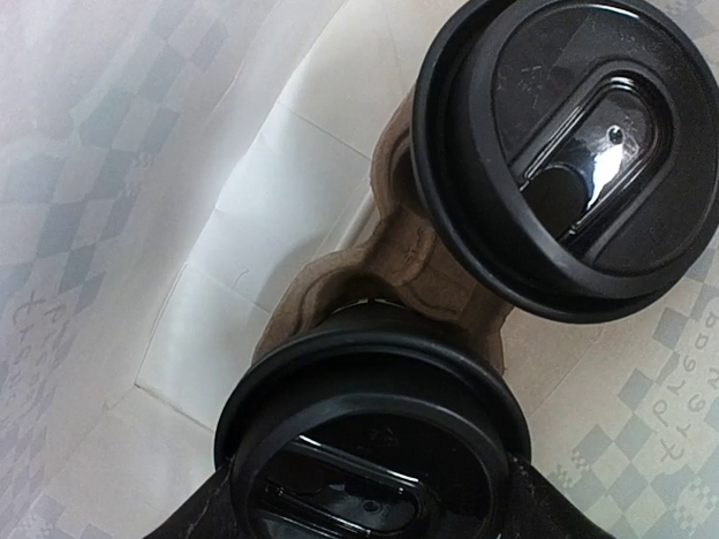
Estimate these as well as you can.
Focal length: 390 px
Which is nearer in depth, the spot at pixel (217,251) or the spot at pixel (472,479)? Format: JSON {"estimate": "spot at pixel (472,479)"}
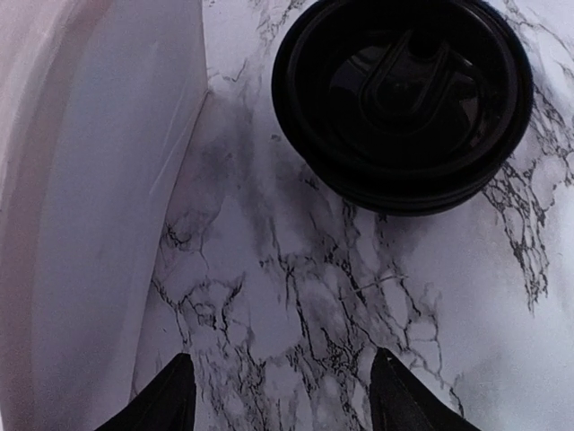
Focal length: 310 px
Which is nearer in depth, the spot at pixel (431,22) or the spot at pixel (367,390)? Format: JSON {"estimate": "spot at pixel (431,22)"}
